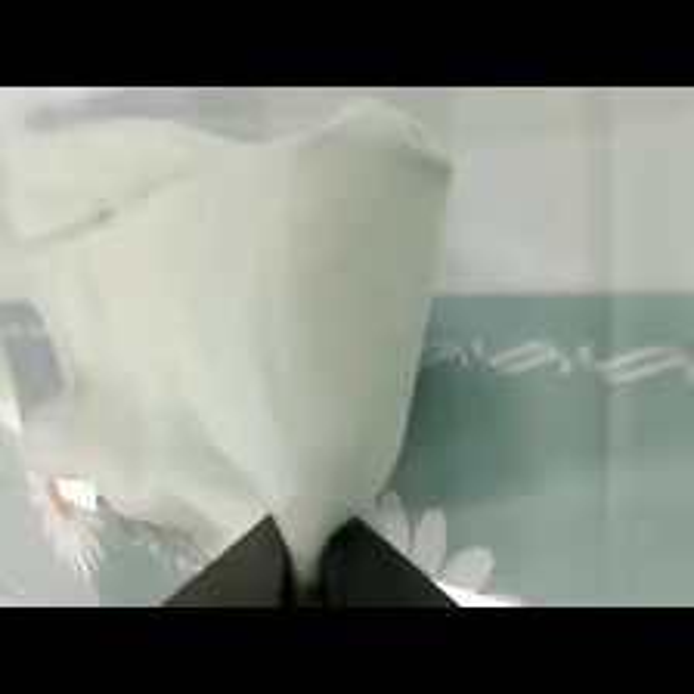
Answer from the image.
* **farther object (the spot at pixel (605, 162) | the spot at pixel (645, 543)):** spot at pixel (645, 543)
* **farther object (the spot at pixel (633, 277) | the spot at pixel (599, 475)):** spot at pixel (599, 475)
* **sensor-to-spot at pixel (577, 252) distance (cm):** 18.7
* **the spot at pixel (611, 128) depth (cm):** 17.2
